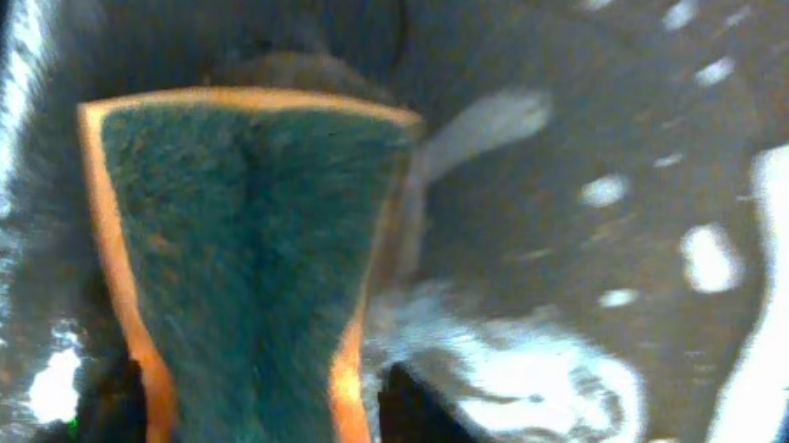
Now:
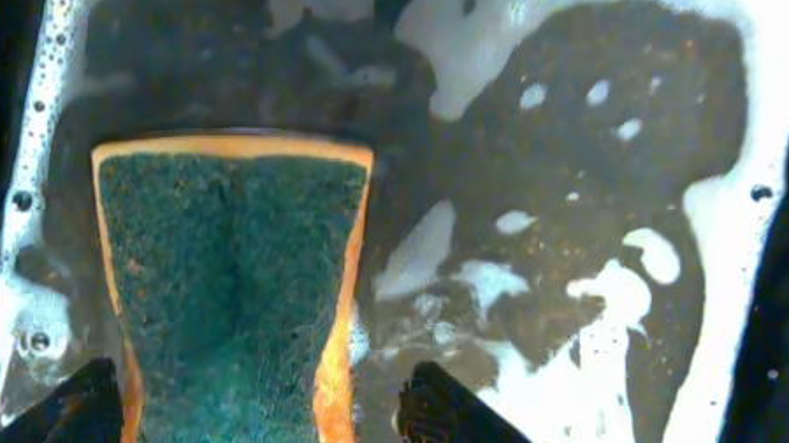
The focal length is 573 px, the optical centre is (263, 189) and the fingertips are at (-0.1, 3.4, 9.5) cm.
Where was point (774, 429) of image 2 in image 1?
out of view
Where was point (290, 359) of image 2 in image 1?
[310, 342]
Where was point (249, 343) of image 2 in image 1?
[270, 324]
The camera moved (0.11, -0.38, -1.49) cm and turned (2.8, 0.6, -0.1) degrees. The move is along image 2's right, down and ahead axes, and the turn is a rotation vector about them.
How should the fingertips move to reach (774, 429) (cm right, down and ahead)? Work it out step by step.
Same point in image 1: out of view, so can't triangulate
Depth by eye ≈ 12.7 cm
Right of the camera ≈ 11.5 cm
Down from the camera ≈ 5.4 cm
Offset = (right, down, depth) − fingertips = (11.5, 5.4, 12.7) − (-0.1, 3.4, 9.5) = (11.6, 2.0, 3.2) cm
Between the fingers? no
